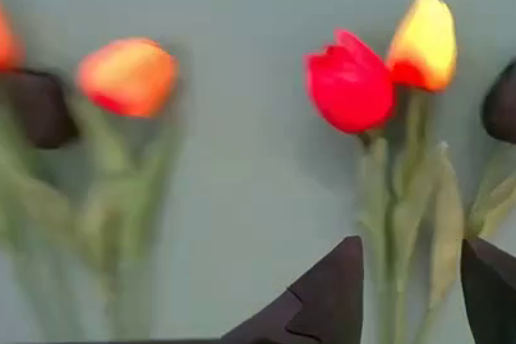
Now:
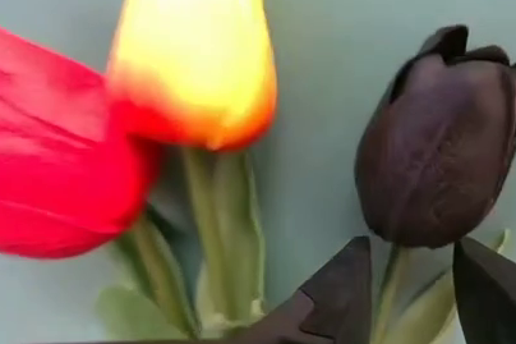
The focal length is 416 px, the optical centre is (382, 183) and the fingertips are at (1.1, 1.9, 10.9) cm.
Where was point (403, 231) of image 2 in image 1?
[502, 135]
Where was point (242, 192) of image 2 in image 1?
[424, 114]
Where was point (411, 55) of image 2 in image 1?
out of view
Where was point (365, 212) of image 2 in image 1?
[485, 125]
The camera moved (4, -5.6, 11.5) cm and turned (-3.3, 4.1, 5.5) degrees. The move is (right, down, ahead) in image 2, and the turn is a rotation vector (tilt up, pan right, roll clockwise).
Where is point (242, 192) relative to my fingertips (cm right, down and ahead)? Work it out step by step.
Same point in image 1: (424, 114)
Lens distortion: small
Corrected for the turn = (424, 114) rotated by (3.3, -4.1, -5.5) degrees = (386, 87)
Shift in x = 386 - 242 = 144 px
Pixels from centre = 386 - 382 = 4 px
Depth = (focal length * move right - pixels from centre * move ahead) / shift = (416 * 4 - 4 * 11.5) / 144 = (1664 - 46) / 144 = 1618 / 144 = 11.2 cm
Right of the camera = (x - centre x) * depth / focal length = (242 - 382) * 11.2 / 416 = -3.8 cm
Down from the camera = (y - centre y) * depth / focal length = (192 - 183) * 11.2 / 416 = 0.2 cm
From the fingertips = (right, down, depth) - fingertips = (-3.8, 0.2, 11.2) - (1.1, 1.9, 10.9) = (-4.9, -1.7, 0.3) cm
Between the fingers? maybe
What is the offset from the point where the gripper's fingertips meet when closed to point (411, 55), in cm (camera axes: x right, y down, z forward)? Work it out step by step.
Same point in image 1: out of view, so can't triangulate
Estimated depth ≈ 9.7 cm
Right of the camera = (x - centre x) * depth / focal length = (411 - 382) * 9.7 / 416 = 0.7 cm
Down from the camera = (y - centre y) * depth / focal length = (55 - 183) * 9.7 / 416 = -3.0 cm
From the fingertips = (right, down, depth) - fingertips = (0.7, -3.0, 9.7) - (1.1, 1.9, 10.9) = (-0.4, -4.9, -1.2) cm
Between the fingers? no
